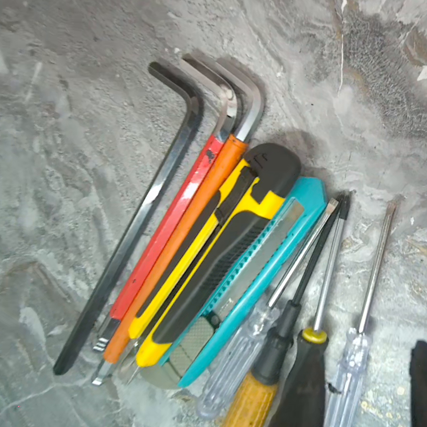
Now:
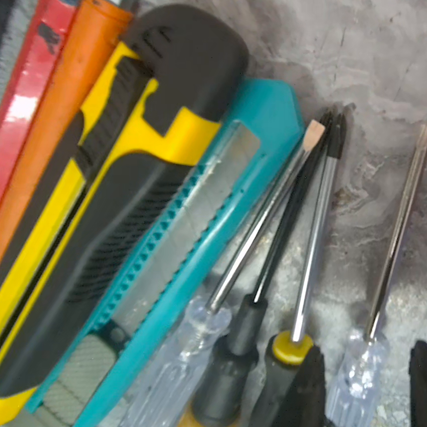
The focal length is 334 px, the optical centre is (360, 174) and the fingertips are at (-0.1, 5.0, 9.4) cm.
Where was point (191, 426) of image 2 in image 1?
[250, 381]
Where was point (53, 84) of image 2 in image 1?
[207, 177]
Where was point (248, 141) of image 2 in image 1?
[298, 208]
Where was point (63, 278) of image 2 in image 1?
[202, 274]
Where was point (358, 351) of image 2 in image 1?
[353, 338]
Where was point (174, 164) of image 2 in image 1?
[262, 218]
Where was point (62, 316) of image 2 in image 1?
[196, 296]
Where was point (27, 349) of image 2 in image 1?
[176, 314]
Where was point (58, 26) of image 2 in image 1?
[214, 151]
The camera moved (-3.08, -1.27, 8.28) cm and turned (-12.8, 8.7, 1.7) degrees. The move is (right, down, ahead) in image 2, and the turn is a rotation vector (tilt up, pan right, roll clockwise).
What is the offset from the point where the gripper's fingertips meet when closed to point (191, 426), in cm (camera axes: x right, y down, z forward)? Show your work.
Same point in image 1: (250, 381)
Lens distortion: small
Corrected for the turn = (250, 381) rotated by (12.8, -8.7, -1.7) degrees = (211, 301)
Disparity in y = 301 - 426 = -125 px
Pixels from centre = 301 - 174 = 127 px
Depth = (focal length * move down - pixels from centre * move ahead) / disparity = (334 * (-1.27) - 127 * 8.28) / (-125) = (-424.18 - 1051.56) / (-125) = -1475.74 / (-125) = 11.8 cm
Right of the camera ~ -6.0 cm
Down from the camera ~ 8.4 cm
From the fingertips = (right, down, depth) - fingertips = (-6.0, 8.4, 11.8) - (-0.1, 5.0, 9.4) = (-5.9, 3.4, 2.4) cm
Between the fingers? no
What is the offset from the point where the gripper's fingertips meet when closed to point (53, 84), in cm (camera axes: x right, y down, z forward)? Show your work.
Same point in image 1: (207, 177)
Lens distortion: small
Corrected for the turn = (207, 177) rotated by (12.8, -8.7, -1.7) degrees = (135, 104)
Disparity in x = 135 - 53 = 82 px
Pixels from centre = 135 - 360 = -225 px
Depth = (focal length * move right - pixels from centre * move ahead) / disparity = (334 * (-3.08) - (-225) * 8.28) / 82 = (-1028.72 - (-1863)) / 82 = 834.28 / 82 = 10.2 cm
Right of the camera ~ -9.4 cm
Down from the camera ~ -2.5 cm
From the fingertips = (right, down, depth) - fingertips = (-9.4, -2.5, 10.2) - (-0.1, 5.0, 9.4) = (-9.3, -7.5, 0.8) cm
Between the fingers? no
